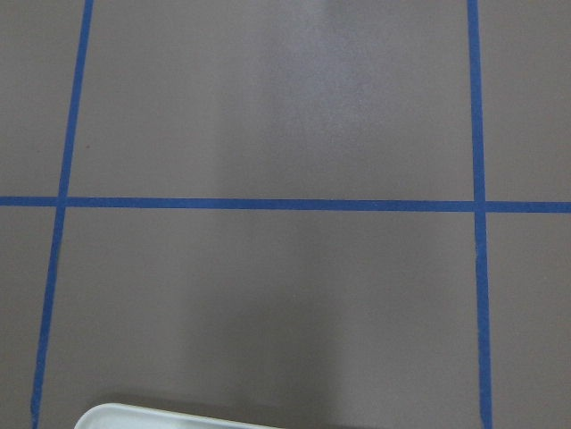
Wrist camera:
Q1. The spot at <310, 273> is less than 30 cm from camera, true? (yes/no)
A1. No.

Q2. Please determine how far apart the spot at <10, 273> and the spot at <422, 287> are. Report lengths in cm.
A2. Approximately 39.5 cm.

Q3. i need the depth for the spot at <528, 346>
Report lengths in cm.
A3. Roughly 35.1 cm.

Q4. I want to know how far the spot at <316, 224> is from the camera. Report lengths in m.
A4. Close to 0.384 m.

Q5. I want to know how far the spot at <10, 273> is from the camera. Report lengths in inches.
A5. Its depth is about 15.9 in.

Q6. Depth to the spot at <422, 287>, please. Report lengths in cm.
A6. I'd estimate 36.6 cm.

